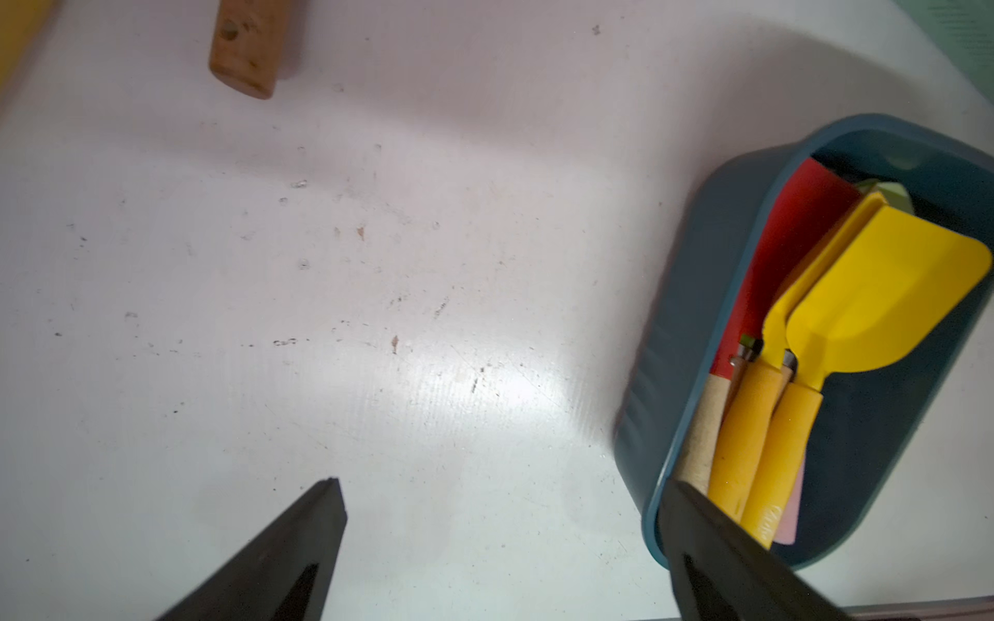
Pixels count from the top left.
**Looking down the gripper's axis, how far ahead of the tips is the yellow shovel handle at column 747, row 421?**
~3.5 in

**Is the yellow shovel handle at column 747, row 421 located on the left relative to the gripper in this image?**
nope

